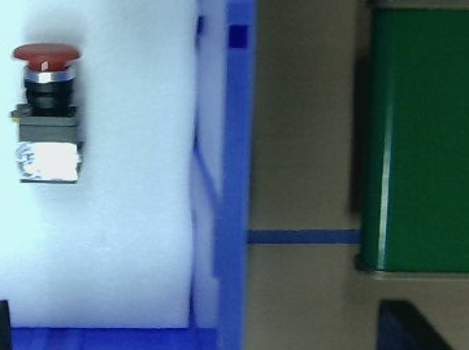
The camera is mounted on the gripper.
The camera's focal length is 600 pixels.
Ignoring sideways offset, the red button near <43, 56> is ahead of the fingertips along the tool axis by 17.4 cm.
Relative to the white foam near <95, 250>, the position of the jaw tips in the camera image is lower.
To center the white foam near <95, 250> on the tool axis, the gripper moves 5.0 cm to the left and 6.4 cm down.
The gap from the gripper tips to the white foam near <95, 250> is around 22.8 cm.
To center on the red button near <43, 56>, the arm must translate left.
